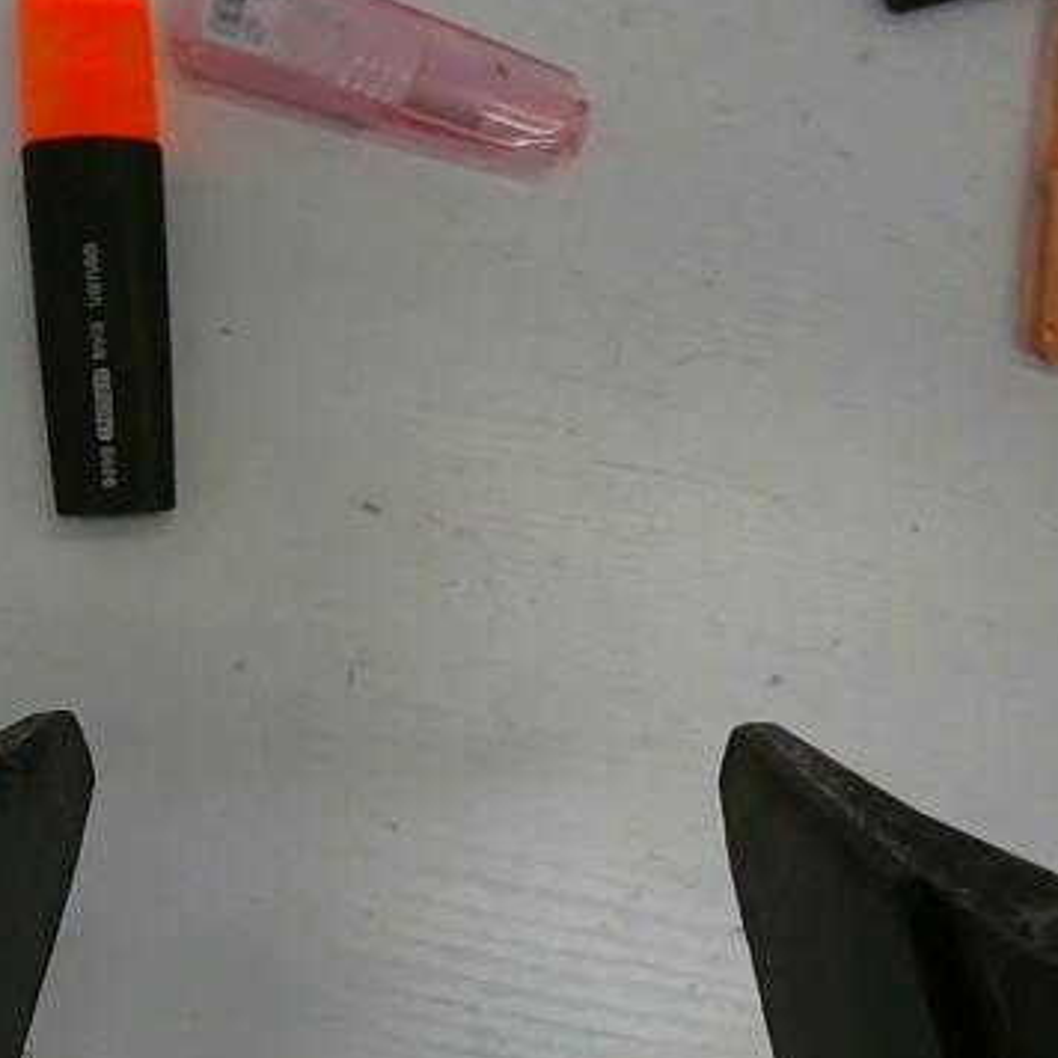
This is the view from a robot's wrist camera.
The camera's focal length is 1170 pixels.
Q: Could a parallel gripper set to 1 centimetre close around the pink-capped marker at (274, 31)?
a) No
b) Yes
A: a
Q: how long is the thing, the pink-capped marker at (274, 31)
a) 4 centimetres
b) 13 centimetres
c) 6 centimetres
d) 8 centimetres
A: d
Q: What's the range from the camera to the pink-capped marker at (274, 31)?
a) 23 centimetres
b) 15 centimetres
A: a
